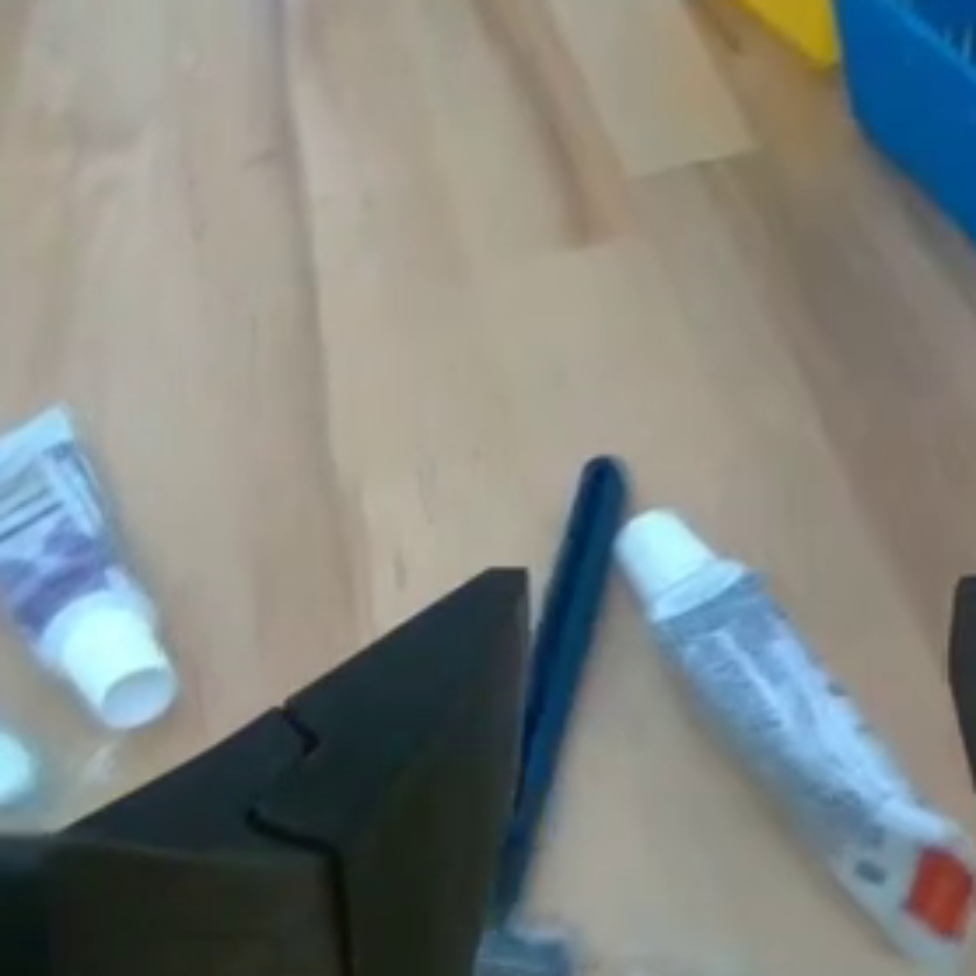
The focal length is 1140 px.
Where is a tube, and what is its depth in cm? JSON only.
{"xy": [911, 869], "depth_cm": 17.8}
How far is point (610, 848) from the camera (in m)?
0.20
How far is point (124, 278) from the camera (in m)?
0.32
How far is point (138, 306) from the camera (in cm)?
30.8
